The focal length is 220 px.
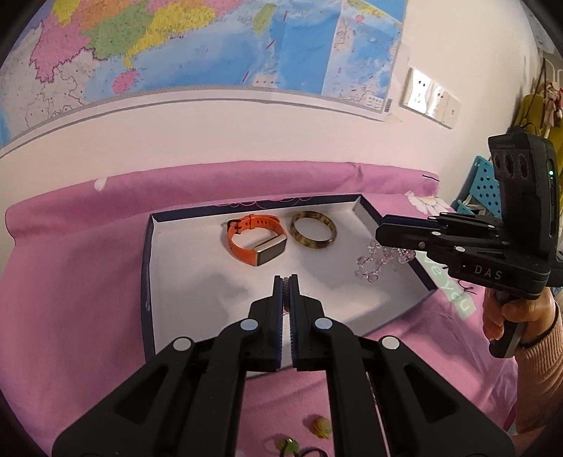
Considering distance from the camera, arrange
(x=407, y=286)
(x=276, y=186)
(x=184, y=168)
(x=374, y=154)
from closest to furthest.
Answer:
(x=407, y=286), (x=184, y=168), (x=276, y=186), (x=374, y=154)

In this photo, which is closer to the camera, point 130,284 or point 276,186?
point 130,284

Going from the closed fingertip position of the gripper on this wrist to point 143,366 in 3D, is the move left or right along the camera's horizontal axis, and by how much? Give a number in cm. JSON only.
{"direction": "left", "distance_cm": 4.7}

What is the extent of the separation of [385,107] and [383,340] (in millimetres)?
399

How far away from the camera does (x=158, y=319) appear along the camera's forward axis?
0.517ft

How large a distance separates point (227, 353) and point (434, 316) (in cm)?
26.6

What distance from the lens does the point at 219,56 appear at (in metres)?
0.197

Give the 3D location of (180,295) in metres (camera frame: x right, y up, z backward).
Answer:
(-0.098, -0.066, -0.182)

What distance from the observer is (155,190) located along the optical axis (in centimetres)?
26.3

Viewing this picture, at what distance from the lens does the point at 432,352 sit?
171 mm

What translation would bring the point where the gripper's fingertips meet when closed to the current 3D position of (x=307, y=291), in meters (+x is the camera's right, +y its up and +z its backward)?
(0.025, -0.032, -0.084)

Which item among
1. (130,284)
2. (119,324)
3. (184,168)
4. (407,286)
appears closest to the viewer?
(119,324)

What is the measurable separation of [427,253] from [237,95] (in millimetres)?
279

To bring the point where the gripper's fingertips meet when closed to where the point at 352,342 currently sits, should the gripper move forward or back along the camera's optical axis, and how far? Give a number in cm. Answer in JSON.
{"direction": "back", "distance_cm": 6.3}

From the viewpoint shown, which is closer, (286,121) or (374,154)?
(286,121)

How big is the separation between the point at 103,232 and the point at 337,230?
1.025 feet

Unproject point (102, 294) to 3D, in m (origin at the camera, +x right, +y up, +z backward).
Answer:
(-0.185, -0.069, -0.156)

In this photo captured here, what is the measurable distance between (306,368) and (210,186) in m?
0.276

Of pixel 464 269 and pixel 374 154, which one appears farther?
pixel 374 154

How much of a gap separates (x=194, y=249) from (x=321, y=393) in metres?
0.193

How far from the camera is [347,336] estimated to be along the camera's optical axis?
0.230 ft

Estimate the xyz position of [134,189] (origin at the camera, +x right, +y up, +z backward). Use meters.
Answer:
(-0.209, 0.052, -0.249)

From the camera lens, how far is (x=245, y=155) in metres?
0.310

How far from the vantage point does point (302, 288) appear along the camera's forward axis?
0.713ft

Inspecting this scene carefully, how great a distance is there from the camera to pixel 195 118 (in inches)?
9.64

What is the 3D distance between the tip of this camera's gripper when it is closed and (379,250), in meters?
0.094

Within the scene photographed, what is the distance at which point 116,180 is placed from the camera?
0.772 ft
